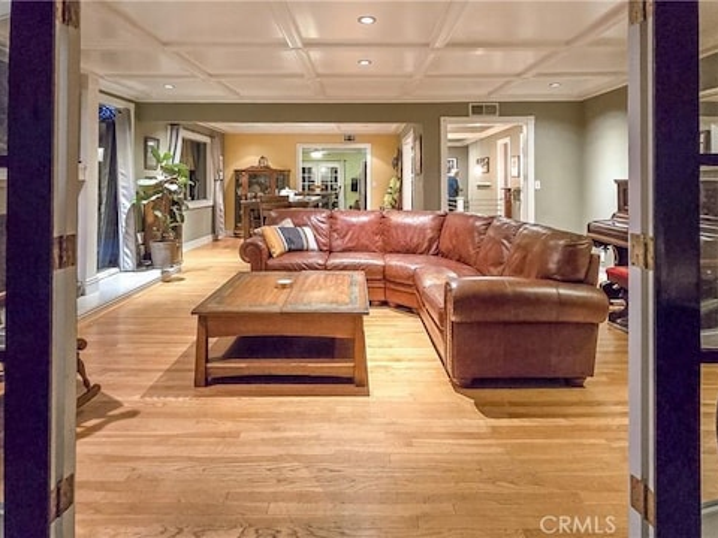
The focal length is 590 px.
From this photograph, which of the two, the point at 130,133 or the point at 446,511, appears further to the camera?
the point at 130,133

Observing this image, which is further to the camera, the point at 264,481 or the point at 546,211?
the point at 546,211

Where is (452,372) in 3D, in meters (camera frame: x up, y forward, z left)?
(-0.60, 3.42, -0.55)

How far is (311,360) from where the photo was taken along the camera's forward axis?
11.6 feet

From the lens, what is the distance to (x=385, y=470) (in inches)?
94.0

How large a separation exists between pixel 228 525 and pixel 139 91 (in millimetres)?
6658

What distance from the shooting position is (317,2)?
3.85 metres

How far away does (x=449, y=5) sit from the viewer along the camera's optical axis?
3.85 meters

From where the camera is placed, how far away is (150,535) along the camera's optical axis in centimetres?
195

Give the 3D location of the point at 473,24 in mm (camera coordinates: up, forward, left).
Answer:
(1774, 4265, -832)

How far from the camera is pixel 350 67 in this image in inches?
230

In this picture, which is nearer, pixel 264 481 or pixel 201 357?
pixel 264 481

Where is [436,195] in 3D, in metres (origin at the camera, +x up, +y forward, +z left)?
(1.01, 8.05, -1.06)

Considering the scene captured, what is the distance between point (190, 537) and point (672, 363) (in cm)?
154

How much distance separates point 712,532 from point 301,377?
2476mm

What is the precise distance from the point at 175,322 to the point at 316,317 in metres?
2.28

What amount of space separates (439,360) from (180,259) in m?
5.29

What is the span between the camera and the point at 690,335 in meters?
1.40

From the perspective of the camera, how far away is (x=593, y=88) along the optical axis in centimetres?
701

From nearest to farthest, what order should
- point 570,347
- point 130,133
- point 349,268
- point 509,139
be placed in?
point 570,347 < point 349,268 < point 130,133 < point 509,139

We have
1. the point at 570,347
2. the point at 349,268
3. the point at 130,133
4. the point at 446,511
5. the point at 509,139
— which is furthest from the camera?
the point at 509,139

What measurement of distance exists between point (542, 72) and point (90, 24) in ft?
13.6

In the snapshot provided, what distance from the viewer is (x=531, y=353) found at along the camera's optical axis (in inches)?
131
